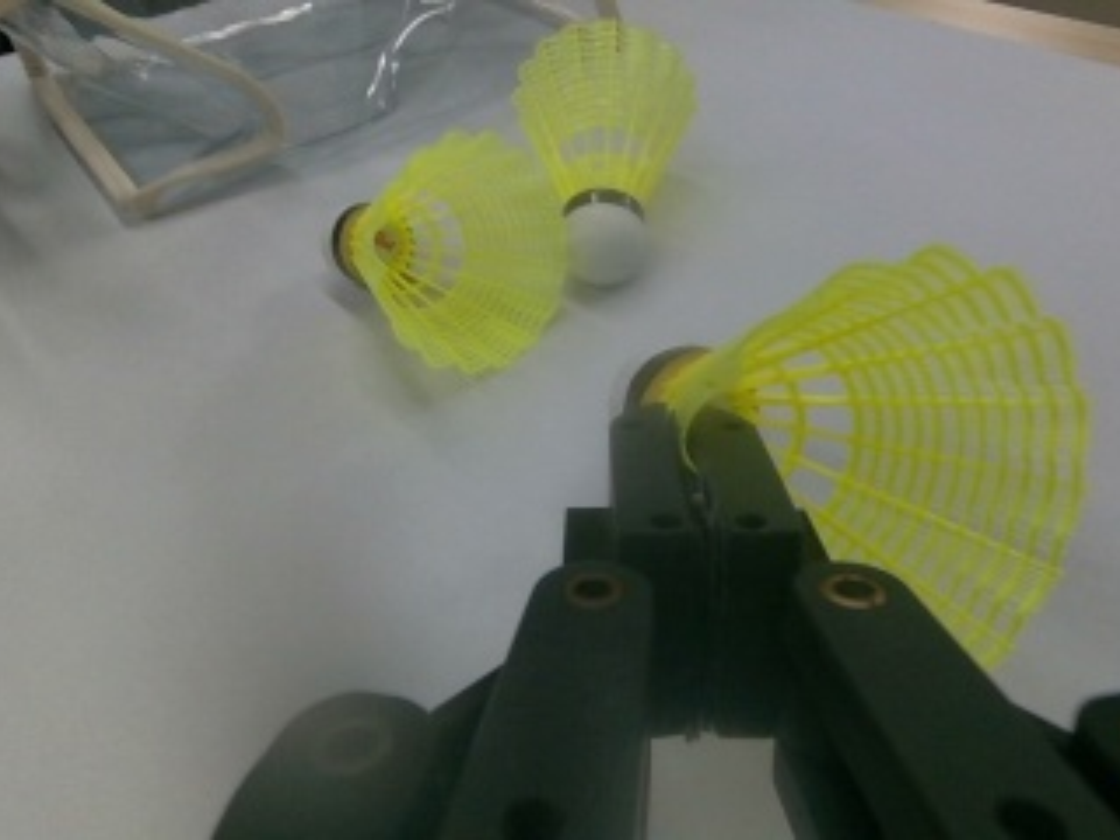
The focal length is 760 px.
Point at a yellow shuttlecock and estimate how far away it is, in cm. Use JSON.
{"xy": [453, 246], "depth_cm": 23.6}
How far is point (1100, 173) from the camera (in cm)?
26.3
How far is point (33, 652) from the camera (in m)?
0.169
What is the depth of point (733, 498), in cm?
8.5
